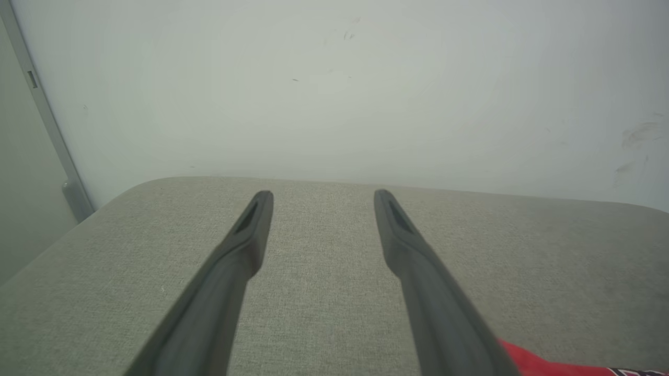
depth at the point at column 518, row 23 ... 498 mm.
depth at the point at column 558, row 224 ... 392 mm.
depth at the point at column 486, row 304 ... 261 mm.
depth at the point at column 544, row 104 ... 564 mm.
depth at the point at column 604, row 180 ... 642 mm.
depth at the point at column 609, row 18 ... 481 mm.
